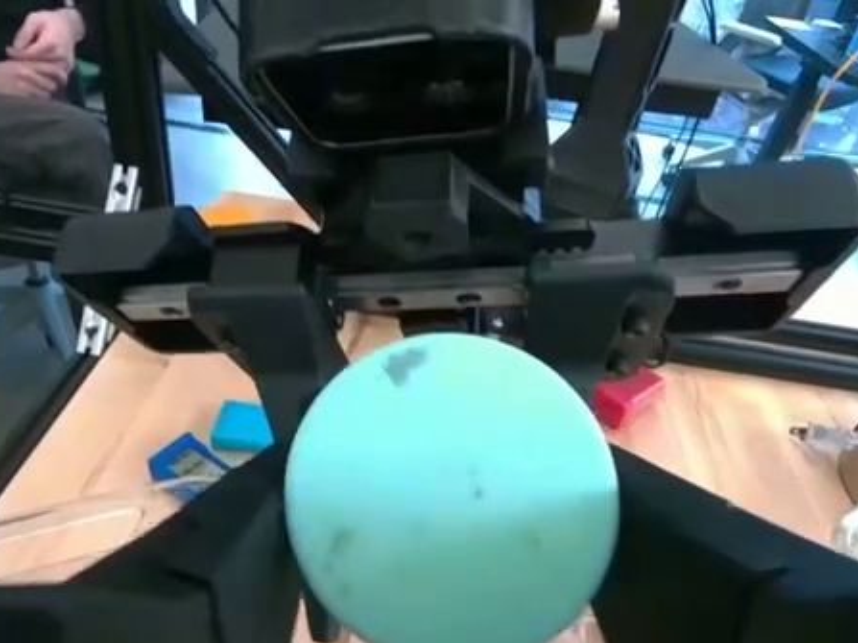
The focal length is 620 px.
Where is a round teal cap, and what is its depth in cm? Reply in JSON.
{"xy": [452, 503], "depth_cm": 7.8}
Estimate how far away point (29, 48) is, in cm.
109.7
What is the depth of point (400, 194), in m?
0.138
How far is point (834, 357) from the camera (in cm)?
56.8
